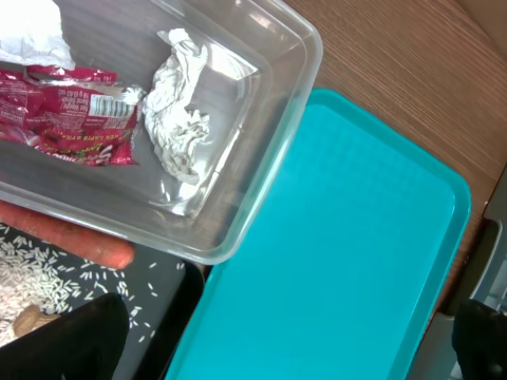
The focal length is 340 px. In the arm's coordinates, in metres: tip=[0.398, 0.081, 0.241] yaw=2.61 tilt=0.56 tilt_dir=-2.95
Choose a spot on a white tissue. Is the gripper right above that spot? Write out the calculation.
White tissue: pixel (7, 30)
Going straight down, the gripper lands at: (175, 202)
Offset right in the image ≈ -0.111 m
Offset up in the image ≈ 0.128 m
Image right, in the arm's axes = (cos(yaw), sin(yaw)) = (cos(2.61), sin(2.61)) = (-0.862, 0.507)
Image up, in the arm's axes = (-sin(yaw), cos(yaw)) = (-0.507, -0.862)
Move = offset right * image right + offset up * image up = -0.111 * (-0.862, 0.507) + 0.128 * (-0.507, -0.862) = (0.031, -0.167) m
New position = tip + move = (0.398, 0.081) + (0.031, -0.167) = (0.429, -0.086) m
Length of the move = sqrt(0.031^2 + (-0.167)^2) = 0.170 m
Lined up (within 0.02 m)? 0.170 >= 0.02, so no
